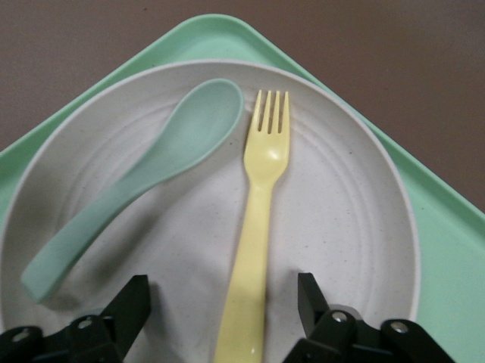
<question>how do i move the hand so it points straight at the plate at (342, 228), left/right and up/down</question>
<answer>Right by 65 mm; up by 35 mm</answer>
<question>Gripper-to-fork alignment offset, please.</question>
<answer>Right by 9 mm; down by 9 mm</answer>
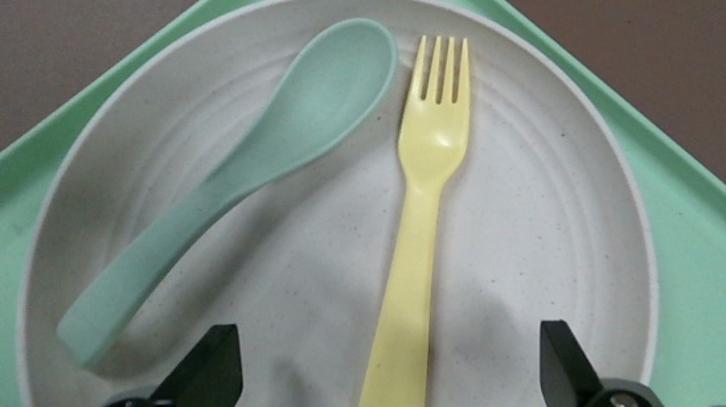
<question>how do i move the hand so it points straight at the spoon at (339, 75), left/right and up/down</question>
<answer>Left by 21 mm; up by 86 mm</answer>
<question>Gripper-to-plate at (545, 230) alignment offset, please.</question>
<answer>Right by 54 mm; up by 31 mm</answer>
